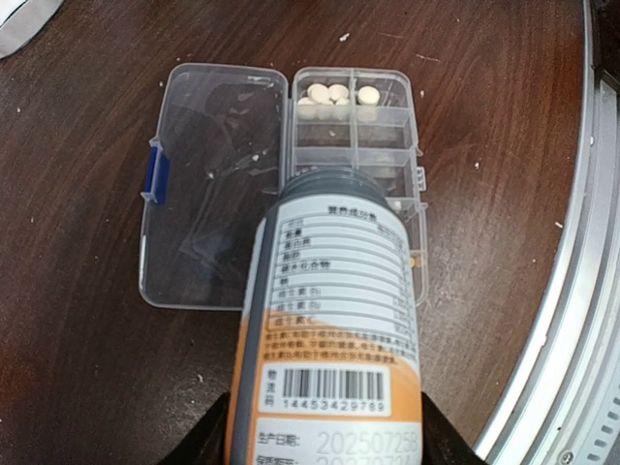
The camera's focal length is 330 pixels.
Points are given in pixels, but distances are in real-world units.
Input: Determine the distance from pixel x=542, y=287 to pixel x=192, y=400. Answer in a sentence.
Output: The actual distance between pixel x=542, y=287 and pixel x=192, y=400 is close to 8.2 inches.
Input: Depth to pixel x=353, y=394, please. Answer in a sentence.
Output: Looking through the camera, pixel x=353, y=394 is about 2.4 inches away.
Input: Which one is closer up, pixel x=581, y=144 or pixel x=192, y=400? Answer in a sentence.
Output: Of the two, pixel x=581, y=144 and pixel x=192, y=400, the one nearest the camera is pixel x=192, y=400.
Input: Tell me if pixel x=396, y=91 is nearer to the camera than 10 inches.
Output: yes
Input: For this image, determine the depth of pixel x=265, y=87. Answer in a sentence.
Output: From the lens, pixel x=265, y=87 is about 6.8 inches away.
